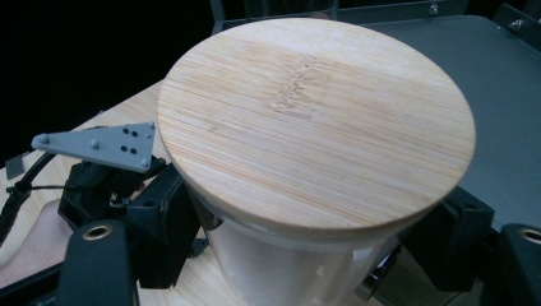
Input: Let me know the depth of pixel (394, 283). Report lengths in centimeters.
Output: 17.8 cm
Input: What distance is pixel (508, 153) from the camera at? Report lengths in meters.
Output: 0.169 m
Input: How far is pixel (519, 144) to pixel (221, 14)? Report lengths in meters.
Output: 0.302 m
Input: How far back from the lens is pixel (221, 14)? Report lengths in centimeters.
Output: 32.0 cm
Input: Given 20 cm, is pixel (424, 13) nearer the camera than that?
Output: no
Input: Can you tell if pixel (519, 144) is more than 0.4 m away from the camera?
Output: no
